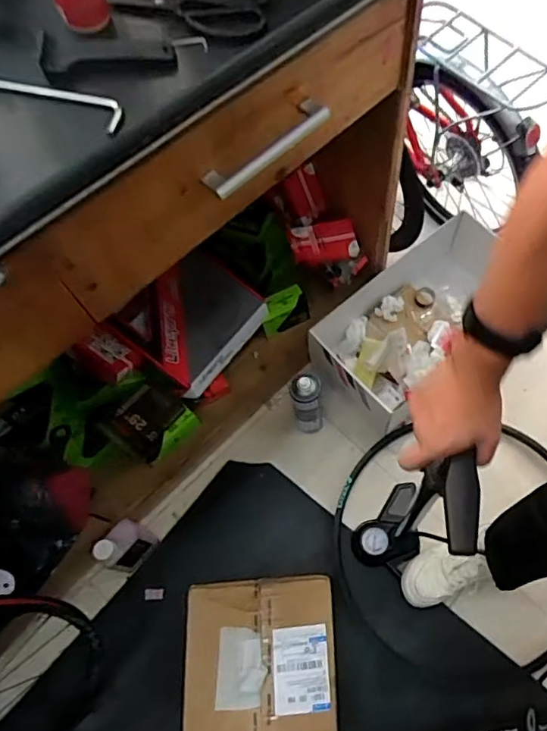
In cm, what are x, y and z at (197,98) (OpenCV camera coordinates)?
(-6.4, -25.1, 55.2)

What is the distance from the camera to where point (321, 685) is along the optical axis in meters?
0.977

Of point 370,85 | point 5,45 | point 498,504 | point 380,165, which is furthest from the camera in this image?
point 498,504

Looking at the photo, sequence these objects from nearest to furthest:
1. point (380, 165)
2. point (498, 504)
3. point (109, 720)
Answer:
point (380, 165) < point (109, 720) < point (498, 504)

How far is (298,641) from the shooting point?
101.4 centimetres

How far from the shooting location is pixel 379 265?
1.269m

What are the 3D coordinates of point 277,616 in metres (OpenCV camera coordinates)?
(0.017, 0.483, 1.041)

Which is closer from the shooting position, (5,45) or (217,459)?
(5,45)

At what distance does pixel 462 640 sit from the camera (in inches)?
42.21

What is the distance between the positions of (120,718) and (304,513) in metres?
0.524

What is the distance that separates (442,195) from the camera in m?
1.452

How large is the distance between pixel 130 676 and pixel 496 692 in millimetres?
740

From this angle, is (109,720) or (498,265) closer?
(498,265)

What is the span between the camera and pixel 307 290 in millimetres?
1321

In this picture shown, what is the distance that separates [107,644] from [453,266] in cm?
118.4

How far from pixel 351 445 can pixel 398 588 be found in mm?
333

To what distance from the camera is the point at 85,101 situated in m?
0.542

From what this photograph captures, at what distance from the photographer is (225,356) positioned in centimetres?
119.1

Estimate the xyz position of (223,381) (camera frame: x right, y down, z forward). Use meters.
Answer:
(-0.092, 0.039, 1.213)

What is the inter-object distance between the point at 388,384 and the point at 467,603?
1.713 ft

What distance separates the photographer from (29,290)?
0.598 metres

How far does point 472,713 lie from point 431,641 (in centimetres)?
15.2

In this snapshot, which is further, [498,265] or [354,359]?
[354,359]
